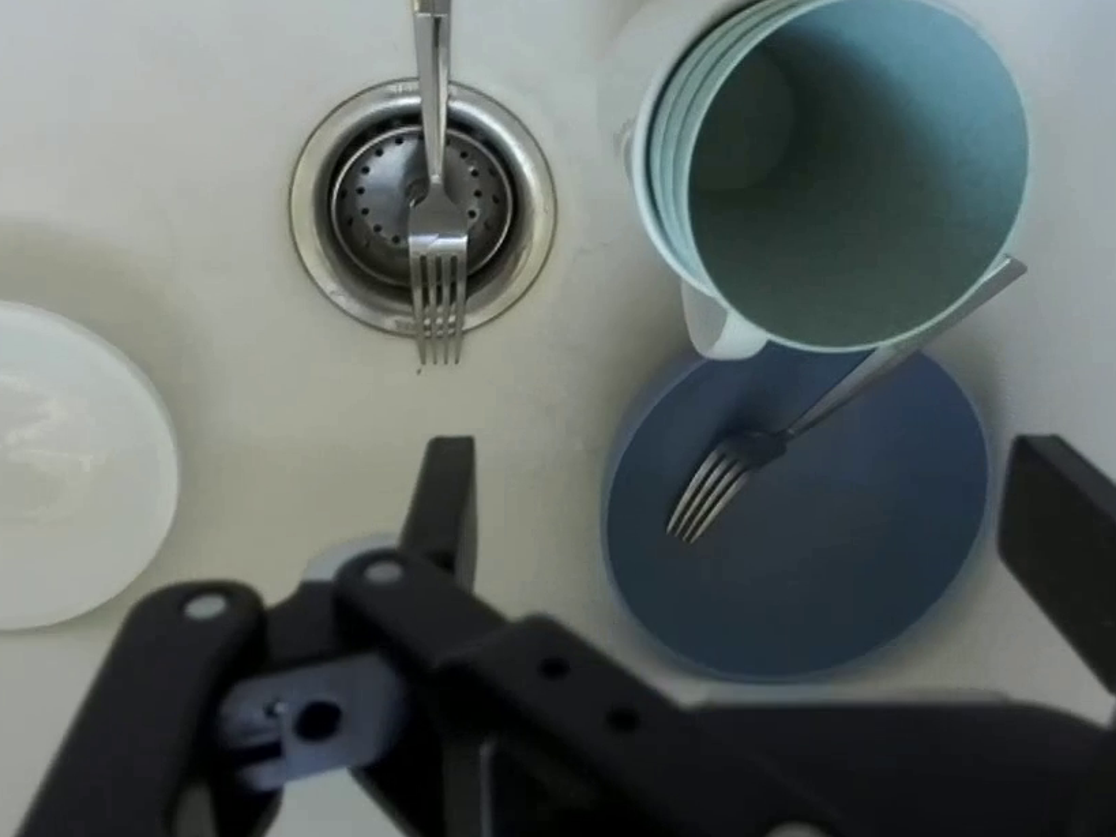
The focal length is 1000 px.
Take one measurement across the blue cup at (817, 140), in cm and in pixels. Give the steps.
Physical size ≈ 9.9 cm
Edges: (716, 22), (961, 309)
Size in the image = √((961 - 716)² + (309 - 22)²) = 377 px
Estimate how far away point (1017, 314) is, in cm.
46.3
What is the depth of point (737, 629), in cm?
46.9
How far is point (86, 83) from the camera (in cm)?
38.6
